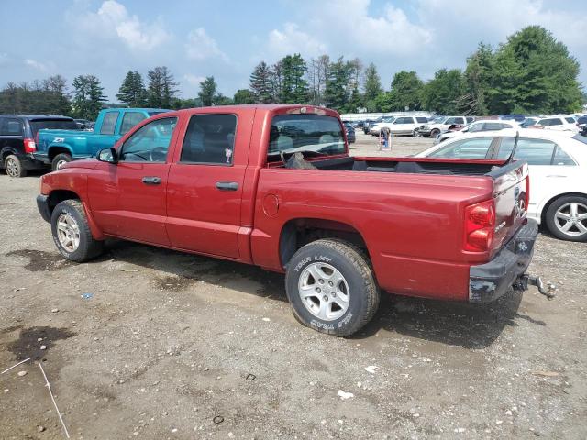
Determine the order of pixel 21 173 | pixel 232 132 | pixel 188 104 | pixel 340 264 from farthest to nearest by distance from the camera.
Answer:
pixel 188 104
pixel 21 173
pixel 232 132
pixel 340 264

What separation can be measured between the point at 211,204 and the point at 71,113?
268 ft

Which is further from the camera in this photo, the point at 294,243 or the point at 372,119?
the point at 372,119

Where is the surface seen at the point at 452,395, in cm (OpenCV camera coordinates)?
(102, 112, 292)

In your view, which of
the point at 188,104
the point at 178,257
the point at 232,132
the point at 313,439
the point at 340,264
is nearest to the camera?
the point at 313,439

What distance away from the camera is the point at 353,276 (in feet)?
11.2

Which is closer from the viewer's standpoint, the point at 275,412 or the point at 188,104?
the point at 275,412

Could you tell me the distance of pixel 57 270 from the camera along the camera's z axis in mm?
5348

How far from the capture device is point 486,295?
3006 millimetres

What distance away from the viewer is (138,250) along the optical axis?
20.0 feet

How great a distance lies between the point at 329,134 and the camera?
16.3ft

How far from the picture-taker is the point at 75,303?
14.4 feet

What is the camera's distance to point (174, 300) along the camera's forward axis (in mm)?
4461

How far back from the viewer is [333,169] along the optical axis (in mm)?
4746

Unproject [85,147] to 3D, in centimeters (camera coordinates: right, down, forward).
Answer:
(-497, -174, 1089)

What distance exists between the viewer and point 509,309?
415cm

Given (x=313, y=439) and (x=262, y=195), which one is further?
(x=262, y=195)

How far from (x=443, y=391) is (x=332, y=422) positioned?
0.80m

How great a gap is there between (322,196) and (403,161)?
1.92 metres

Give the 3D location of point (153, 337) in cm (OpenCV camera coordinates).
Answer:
(-114, 96, 372)

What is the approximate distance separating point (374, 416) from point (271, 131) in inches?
96.1

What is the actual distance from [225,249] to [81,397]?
65.6 inches

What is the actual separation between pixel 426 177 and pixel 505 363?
1475 mm
